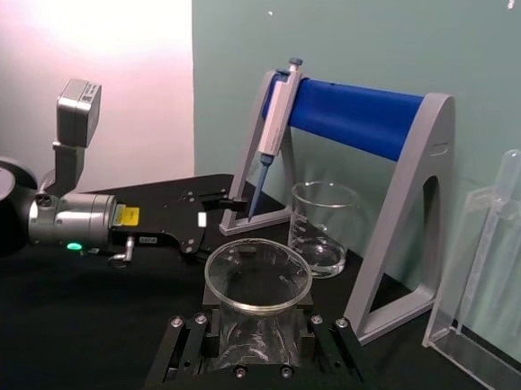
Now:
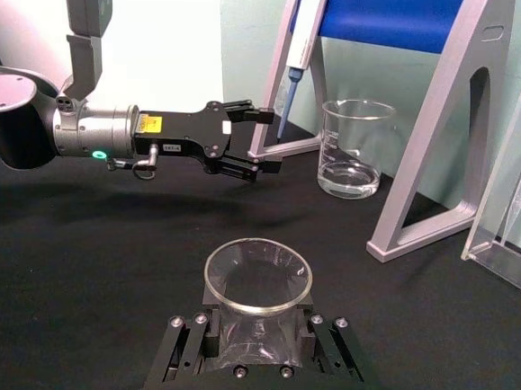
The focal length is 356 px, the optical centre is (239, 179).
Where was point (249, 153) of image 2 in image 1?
[220, 226]
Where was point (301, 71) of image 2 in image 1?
[272, 157]
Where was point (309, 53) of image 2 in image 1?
[279, 141]
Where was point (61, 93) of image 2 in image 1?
[41, 190]
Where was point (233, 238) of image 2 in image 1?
hidden
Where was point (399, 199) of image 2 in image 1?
[365, 291]
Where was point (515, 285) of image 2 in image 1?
[472, 375]
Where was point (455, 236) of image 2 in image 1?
[417, 320]
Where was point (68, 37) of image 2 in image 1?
[55, 146]
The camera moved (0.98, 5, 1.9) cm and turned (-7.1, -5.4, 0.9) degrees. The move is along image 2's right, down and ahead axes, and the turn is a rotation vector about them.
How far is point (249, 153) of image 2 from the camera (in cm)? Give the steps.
In image 1: (220, 226)
Lens distortion: small
Without the rotation = (220, 226) rotated by (7.1, 5.4, -0.9) degrees = (254, 182)
Disparity in y = 182 − 153 = 29 px
Pixels from centre = 182 − 179 = 3 px
Depth = (focal length × move down − pixels from centre × move ahead) / disparity = (356 × 5 − 3 × 1.9) / 29 = (1780 − 5.7) / 29 = 1774.3 / 29 = 61.2 cm
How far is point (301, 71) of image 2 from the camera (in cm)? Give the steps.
In image 1: (272, 157)
Lens distortion: small
Without the rotation = (272, 157) rotated by (7.1, 5.4, -0.9) degrees = (306, 111)
Disparity in y = 111 − 71 = 40 px
Pixels from centre = 111 − 179 = -68 px
Depth = (focal length × move down − pixels from centre × move ahead) / disparity = (356 × 5 − (-68) × 1.9) / 40 = (1780 − (-129.2)) / 40 = 1909.2 / 40 = 47.7 cm
